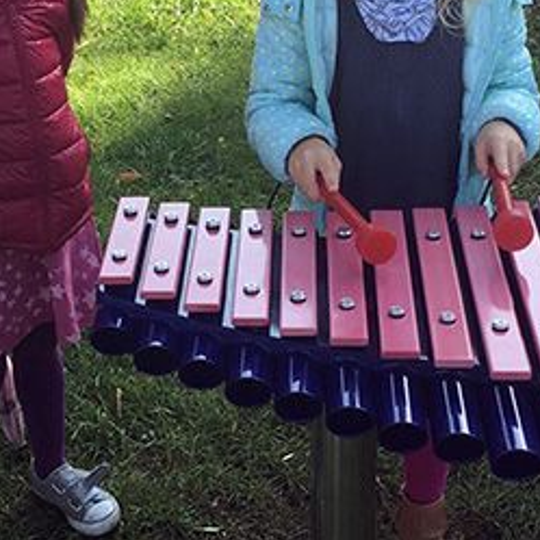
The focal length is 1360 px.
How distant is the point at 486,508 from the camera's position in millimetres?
3259

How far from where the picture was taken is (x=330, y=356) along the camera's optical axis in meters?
1.97

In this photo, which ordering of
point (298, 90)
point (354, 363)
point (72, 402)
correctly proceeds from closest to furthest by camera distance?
1. point (354, 363)
2. point (298, 90)
3. point (72, 402)

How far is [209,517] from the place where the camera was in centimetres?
322

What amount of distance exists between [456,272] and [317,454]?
15.8 inches

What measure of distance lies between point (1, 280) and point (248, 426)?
96 centimetres

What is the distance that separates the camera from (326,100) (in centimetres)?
252

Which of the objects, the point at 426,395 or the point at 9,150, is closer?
the point at 426,395

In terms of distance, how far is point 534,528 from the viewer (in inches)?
126

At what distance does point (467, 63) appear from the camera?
2.50 metres

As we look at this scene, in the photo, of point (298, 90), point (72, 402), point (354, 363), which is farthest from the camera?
point (72, 402)

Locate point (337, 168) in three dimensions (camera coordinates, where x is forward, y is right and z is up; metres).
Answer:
(2.35, 0.11, 0.18)

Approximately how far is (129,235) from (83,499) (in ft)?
3.57

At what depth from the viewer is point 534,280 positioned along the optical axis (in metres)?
2.10

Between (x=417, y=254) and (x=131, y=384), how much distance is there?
1.62m

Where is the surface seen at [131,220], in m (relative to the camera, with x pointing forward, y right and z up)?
(2.29, -0.23, 0.08)

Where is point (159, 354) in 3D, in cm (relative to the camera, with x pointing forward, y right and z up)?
(201, -16, -13)

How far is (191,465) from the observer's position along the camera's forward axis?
3354 millimetres

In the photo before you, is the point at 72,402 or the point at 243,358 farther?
the point at 72,402

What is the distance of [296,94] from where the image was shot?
251cm

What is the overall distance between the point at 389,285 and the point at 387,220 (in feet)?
0.68

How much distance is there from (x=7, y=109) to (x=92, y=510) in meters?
1.00

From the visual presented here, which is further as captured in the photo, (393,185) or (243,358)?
(393,185)
